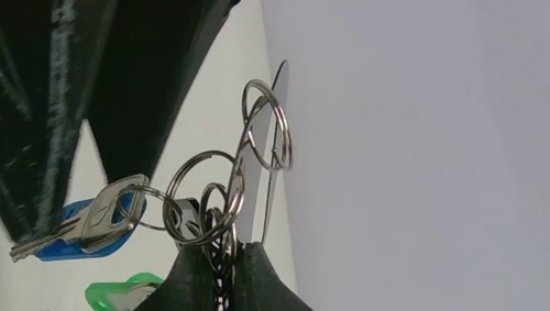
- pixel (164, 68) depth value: 16 cm.
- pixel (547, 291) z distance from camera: 61 cm.
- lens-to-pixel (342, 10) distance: 82 cm.
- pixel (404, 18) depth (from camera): 76 cm.
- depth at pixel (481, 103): 68 cm.
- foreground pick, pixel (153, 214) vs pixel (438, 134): Pixel (153, 214).
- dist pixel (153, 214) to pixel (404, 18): 49 cm.
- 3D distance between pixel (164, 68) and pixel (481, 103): 61 cm.
